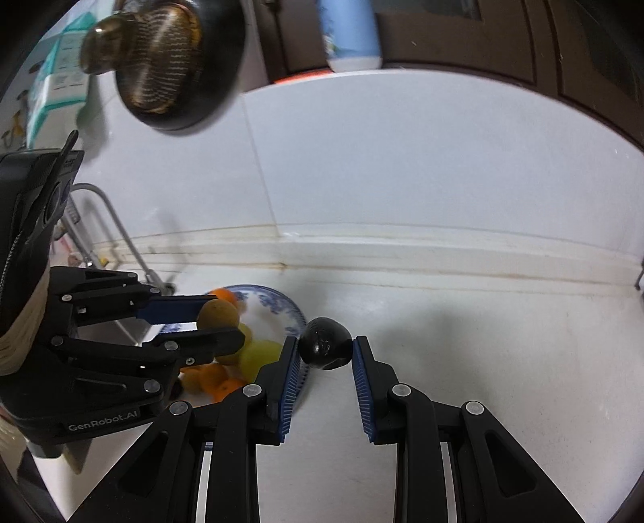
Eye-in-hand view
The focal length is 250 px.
(1) Which is nearer in depth, the yellow-green fruit @ (260,356) or pixel (201,143)?
Solution: The yellow-green fruit @ (260,356) sits closer.
(2) How far off is the white tiled wall @ (403,161) from whoever took this picture in centimetres?
Solution: About 23.7 cm.
(3) how much further back is pixel (358,178) compared to the black fruit @ (325,348)
Give it in centimetres.
Solution: Approximately 15.7 cm.
(4) Going by depth from the camera, is pixel (238,223) the nearer one relative to pixel (320,193)? Return a boolean.
Solution: False
(5) distance from camera to pixel (331,390) in centimetres?
Solution: 21.7 cm or so.
